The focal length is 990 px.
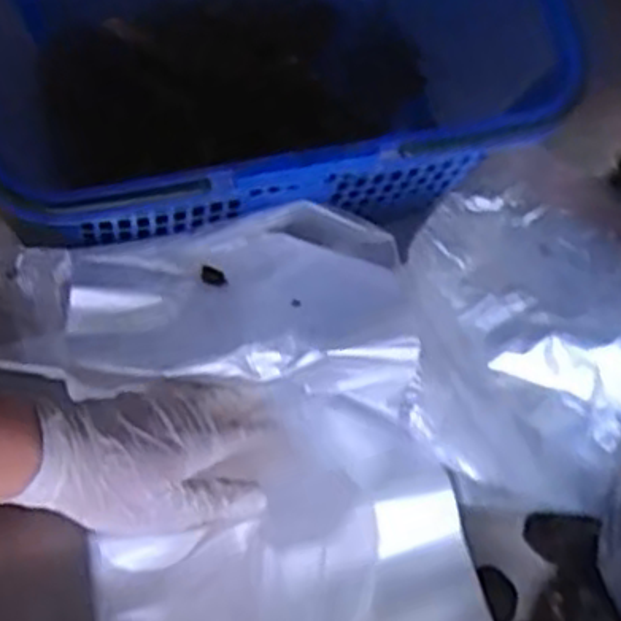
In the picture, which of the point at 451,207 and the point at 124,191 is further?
the point at 451,207

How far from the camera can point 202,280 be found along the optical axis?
0.590 m

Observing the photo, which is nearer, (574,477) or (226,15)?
(574,477)

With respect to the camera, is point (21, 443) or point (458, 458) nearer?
point (21, 443)

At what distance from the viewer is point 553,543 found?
62.9cm

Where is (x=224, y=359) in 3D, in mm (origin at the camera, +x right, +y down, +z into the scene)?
(-50, 28, 566)

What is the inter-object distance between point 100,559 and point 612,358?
32.3cm

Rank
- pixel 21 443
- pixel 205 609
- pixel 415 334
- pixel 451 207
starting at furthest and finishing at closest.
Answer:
pixel 451 207, pixel 415 334, pixel 205 609, pixel 21 443

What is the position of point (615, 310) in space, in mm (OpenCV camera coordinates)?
(182, -2, 629)

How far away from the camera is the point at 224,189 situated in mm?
505

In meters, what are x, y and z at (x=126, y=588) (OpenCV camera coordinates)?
(-0.104, 0.154, 0.558)

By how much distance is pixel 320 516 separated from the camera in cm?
56.9

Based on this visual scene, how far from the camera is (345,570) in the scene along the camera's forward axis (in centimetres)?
56.7

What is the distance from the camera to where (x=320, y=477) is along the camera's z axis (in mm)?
571

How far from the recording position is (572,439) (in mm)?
648

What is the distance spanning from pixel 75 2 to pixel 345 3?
0.648 ft

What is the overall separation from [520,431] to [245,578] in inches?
8.18

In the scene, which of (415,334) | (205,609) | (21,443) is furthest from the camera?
(415,334)

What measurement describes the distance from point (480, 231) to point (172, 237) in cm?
20.3

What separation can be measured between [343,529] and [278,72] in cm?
32.3

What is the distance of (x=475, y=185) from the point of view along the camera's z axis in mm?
655

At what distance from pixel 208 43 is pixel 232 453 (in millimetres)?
310

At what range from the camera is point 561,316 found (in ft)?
2.087
